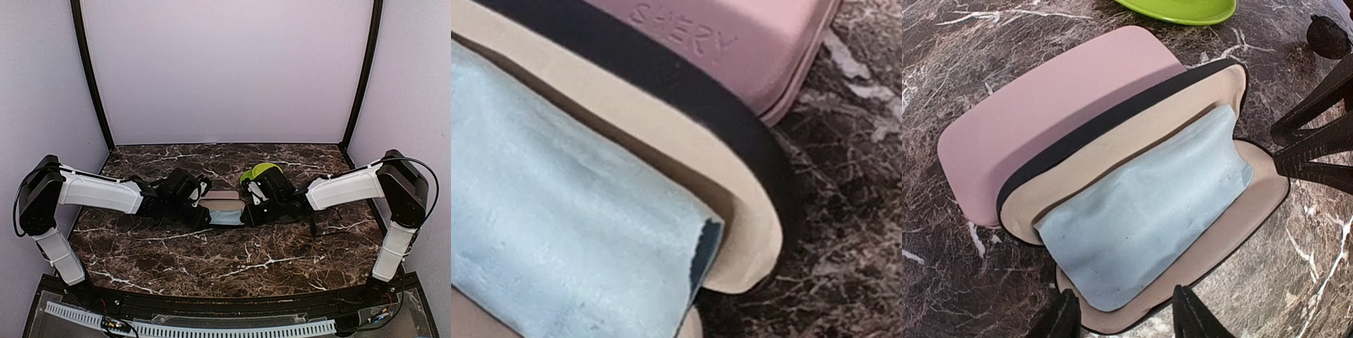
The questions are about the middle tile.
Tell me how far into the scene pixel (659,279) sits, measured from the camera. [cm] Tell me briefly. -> Around 11.0 centimeters.
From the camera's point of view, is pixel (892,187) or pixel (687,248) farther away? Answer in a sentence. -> Pixel (892,187) is farther.
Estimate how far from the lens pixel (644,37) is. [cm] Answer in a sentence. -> The camera is 8.1 centimeters from pixel (644,37).
